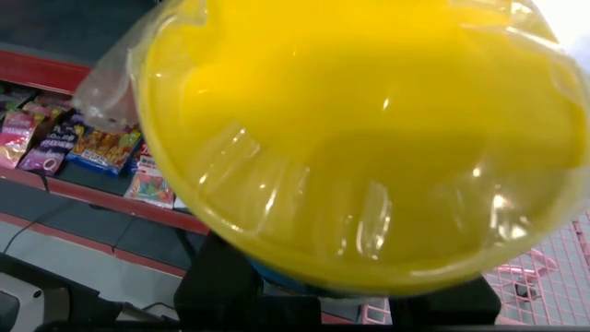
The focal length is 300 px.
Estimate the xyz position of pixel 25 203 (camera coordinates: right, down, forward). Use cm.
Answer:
(-105.5, 14.5, 119.2)

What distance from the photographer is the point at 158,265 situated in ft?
3.55

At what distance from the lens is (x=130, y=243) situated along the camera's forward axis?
3.618 feet

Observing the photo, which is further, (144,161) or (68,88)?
(144,161)

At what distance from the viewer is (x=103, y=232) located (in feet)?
3.68

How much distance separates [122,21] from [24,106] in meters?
0.71

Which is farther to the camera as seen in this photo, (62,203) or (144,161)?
(62,203)

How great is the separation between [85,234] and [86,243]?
3.4cm

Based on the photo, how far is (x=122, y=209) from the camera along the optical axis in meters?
0.76

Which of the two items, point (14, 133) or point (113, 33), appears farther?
point (14, 133)

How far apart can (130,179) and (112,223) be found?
49.9cm

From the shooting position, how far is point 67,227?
113.7 centimetres

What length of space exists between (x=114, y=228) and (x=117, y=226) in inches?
0.43

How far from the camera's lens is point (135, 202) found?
2.423ft

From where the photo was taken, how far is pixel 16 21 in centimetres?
43.3

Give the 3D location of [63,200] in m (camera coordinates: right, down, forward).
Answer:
(-0.908, 0.135, 1.192)

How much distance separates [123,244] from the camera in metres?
1.10
